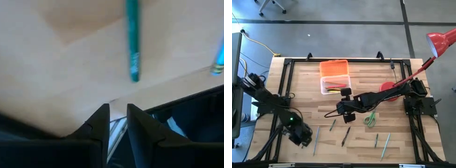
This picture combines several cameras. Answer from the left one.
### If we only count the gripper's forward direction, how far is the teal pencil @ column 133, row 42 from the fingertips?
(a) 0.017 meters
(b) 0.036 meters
(a)

